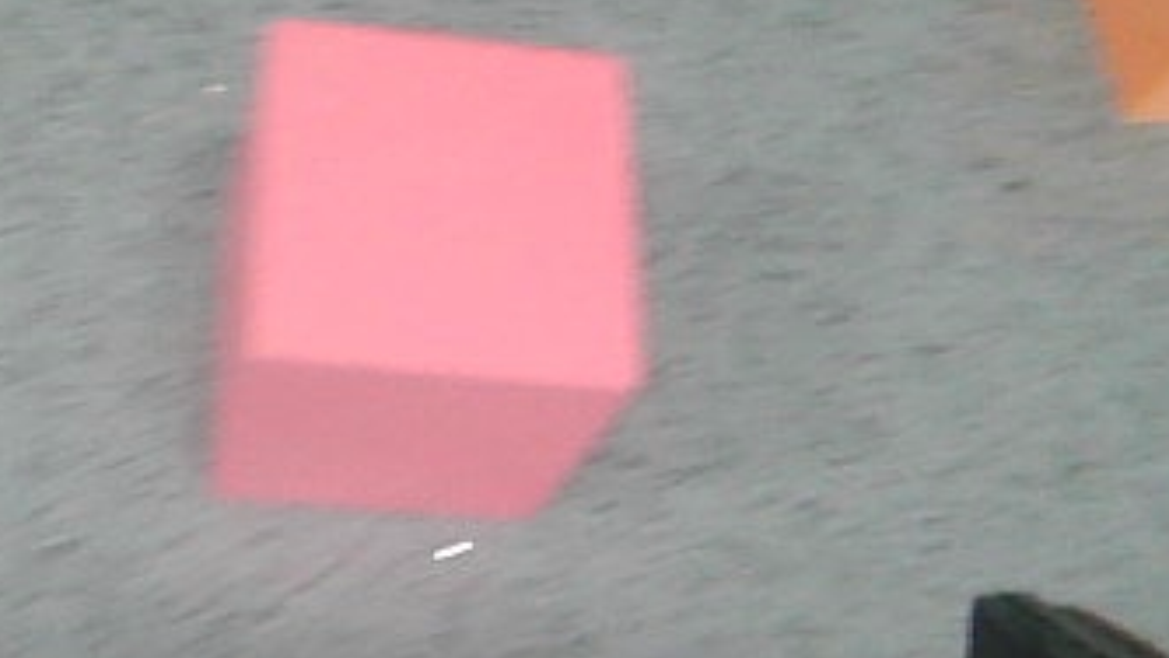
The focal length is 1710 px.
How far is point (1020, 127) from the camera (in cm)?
37.6
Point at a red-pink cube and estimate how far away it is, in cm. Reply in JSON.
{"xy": [432, 306], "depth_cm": 25.7}
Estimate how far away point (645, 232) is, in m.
0.34
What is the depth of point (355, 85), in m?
0.27
